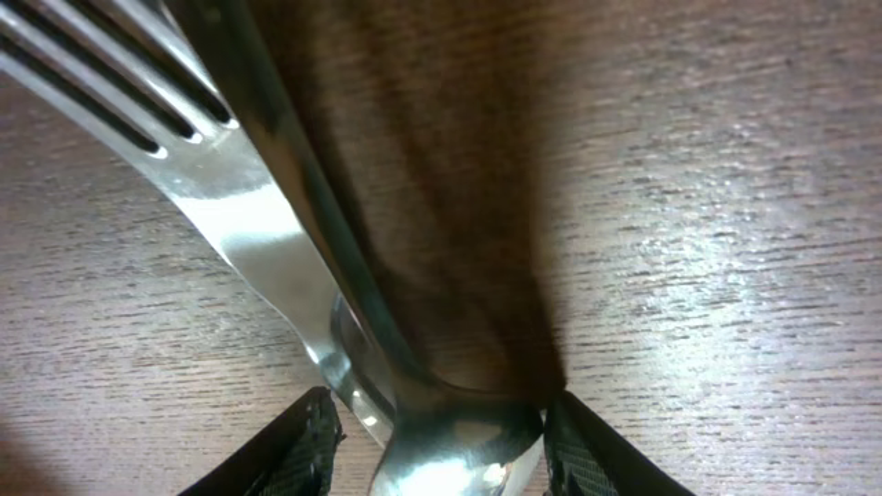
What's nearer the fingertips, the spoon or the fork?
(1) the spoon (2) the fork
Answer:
(1)
